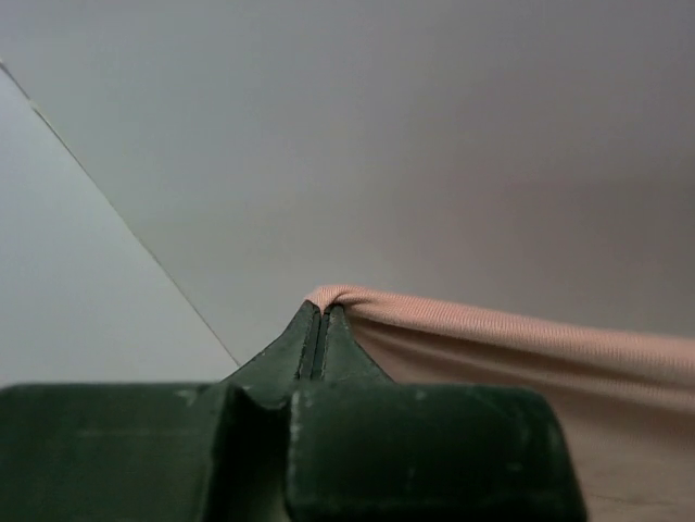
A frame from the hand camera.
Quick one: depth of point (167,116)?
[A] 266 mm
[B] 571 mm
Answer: [A] 266 mm
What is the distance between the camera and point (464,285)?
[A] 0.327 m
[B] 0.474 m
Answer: [A] 0.327 m
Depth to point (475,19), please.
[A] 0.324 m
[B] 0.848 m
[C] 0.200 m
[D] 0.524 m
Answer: [C] 0.200 m
